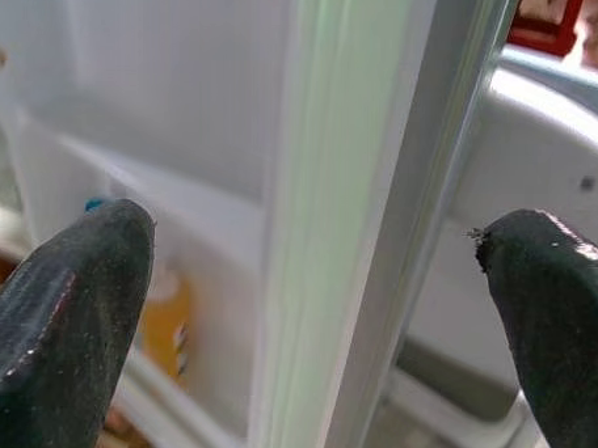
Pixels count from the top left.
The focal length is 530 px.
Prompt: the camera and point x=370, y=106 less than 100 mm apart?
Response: no

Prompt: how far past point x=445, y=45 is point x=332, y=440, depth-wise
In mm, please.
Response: 227 mm

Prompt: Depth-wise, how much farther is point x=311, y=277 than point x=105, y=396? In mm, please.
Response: 235 mm

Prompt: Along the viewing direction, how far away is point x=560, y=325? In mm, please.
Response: 79 mm

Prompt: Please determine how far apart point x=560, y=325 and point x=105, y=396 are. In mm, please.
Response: 68 mm

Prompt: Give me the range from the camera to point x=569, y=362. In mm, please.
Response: 77 mm

